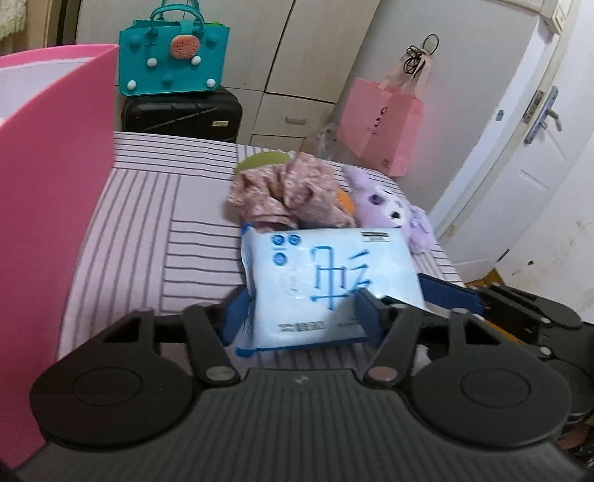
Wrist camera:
Q: Estimate depth: pixel (277, 129).
[A] 110.5 cm [B] 191.2 cm
A: [A] 110.5 cm
Q: What's the depth to pixel (264, 456)?
[A] 1.6 cm [B] 3.6 cm
A: [B] 3.6 cm
Q: Camera-to-pixel (169, 440) range?
[A] 3.6 cm [B] 6.5 cm [C] 2.0 cm [D] 1.1 cm
A: [A] 3.6 cm
Q: At what distance from the camera does pixel (213, 106) appear?
[A] 69.6 cm [B] 36.2 cm
A: [A] 69.6 cm
